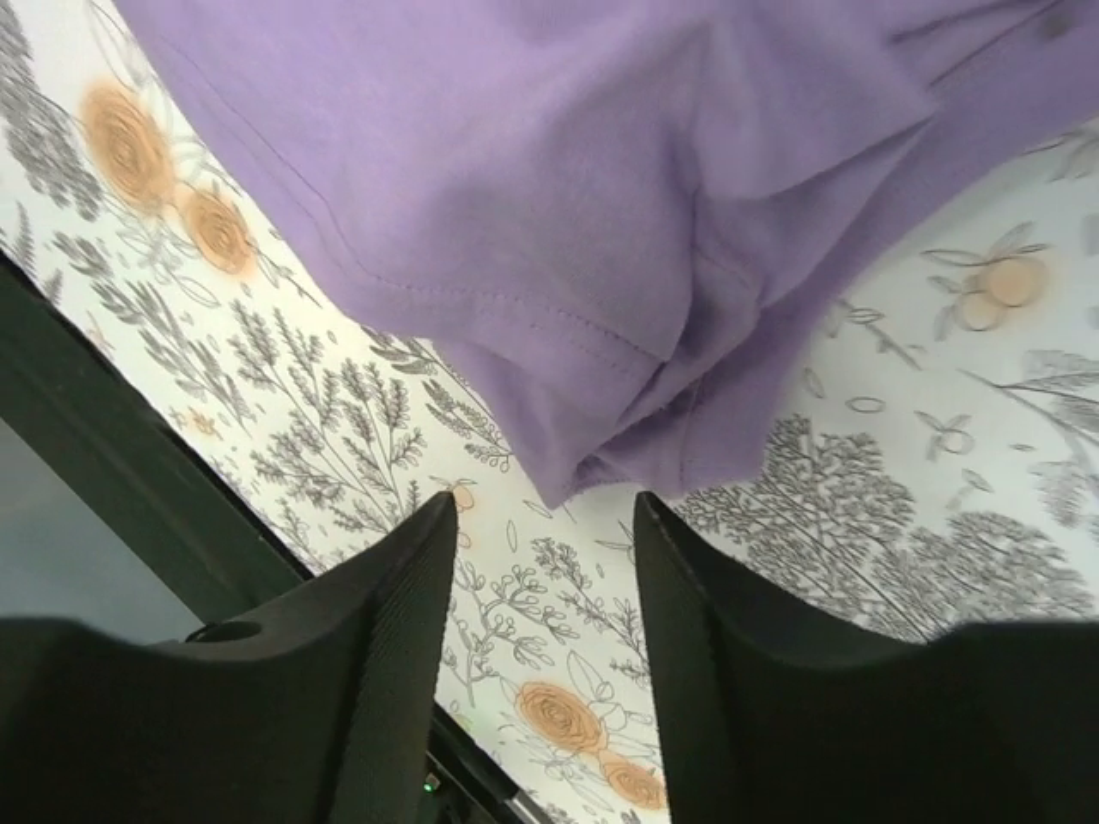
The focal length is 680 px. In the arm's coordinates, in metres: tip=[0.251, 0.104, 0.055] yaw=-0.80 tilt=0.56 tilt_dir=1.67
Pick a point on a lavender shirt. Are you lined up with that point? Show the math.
Lavender shirt: at (615, 198)
Where the gripper would land: (586, 454)
Error right in the picture ≈ 0.008 m
Error up in the picture ≈ 0.064 m
Picture right, in the arm's axes = (cos(yaw), sin(yaw)) = (cos(-0.80), sin(-0.80)) = (0.697, -0.717)
Picture up, in the arm's axes = (-sin(yaw), cos(yaw)) = (0.717, 0.697)
Move = error right * picture right + error up * picture up = 0.008 * (0.697, -0.717) + 0.064 * (0.717, 0.697) = (0.051, 0.039) m
New position = tip + move = (0.251, 0.104) + (0.051, 0.039) = (0.302, 0.143) m
Length of the move = sqrt(0.051^2 + 0.039^2) = 0.064 m
Lined up (within 0.02 m)? 0.064 >= 0.02, so no
